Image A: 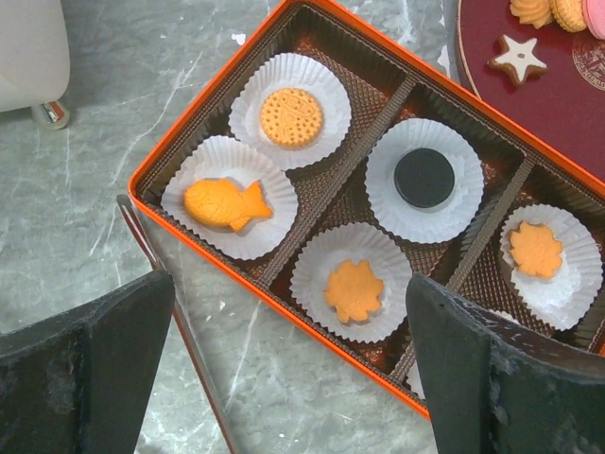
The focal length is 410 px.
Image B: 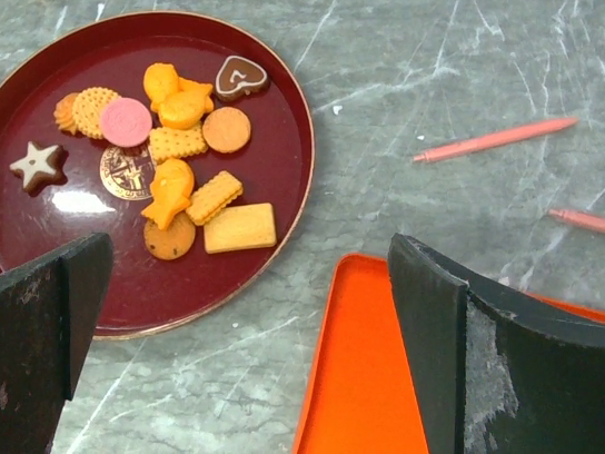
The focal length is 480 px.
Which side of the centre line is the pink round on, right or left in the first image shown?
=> right
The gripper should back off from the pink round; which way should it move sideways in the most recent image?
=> right
